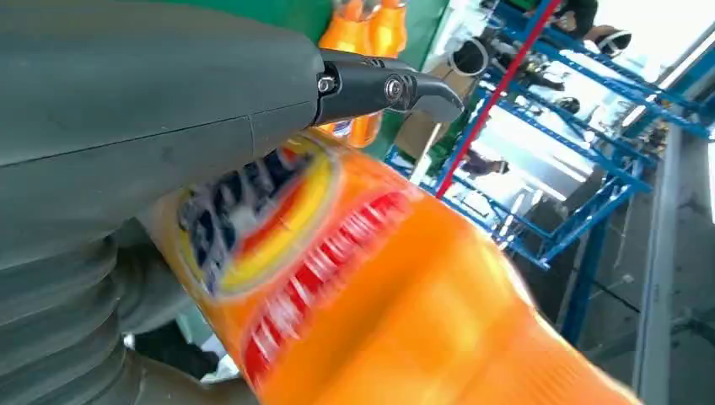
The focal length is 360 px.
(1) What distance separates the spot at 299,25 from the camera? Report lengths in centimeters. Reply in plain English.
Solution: The depth is 44.8 cm.
